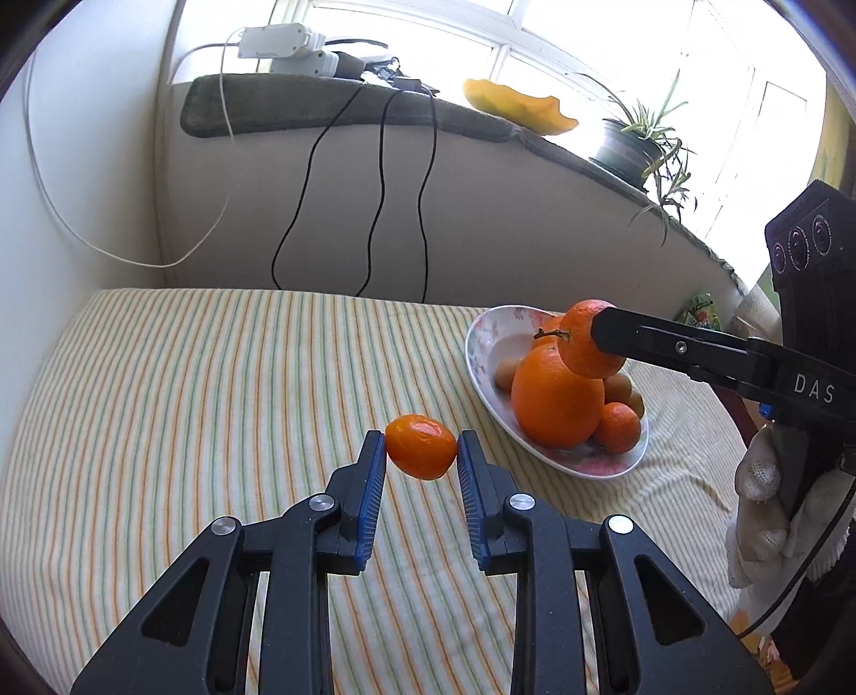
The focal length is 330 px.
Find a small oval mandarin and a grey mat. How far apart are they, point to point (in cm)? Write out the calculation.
Small oval mandarin: pixel (421, 447), depth ~ 11.6 cm
Grey mat: pixel (321, 102), depth ~ 27.5 cm
Difference in the image plane ~ 33.6 cm
Depth difference = 27.5 - 11.6 = 15.9 cm
Distance = sqrt(difference in the image plane**2 + depth difference**2) = sqrt(33.6**2 + 15.9**2) = 37.2 cm
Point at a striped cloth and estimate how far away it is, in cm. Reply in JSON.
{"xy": [187, 407], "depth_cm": 16.6}
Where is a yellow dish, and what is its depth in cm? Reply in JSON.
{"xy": [519, 107], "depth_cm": 33.4}
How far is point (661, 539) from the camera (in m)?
0.18
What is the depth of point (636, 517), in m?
0.19
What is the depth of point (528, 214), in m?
0.44
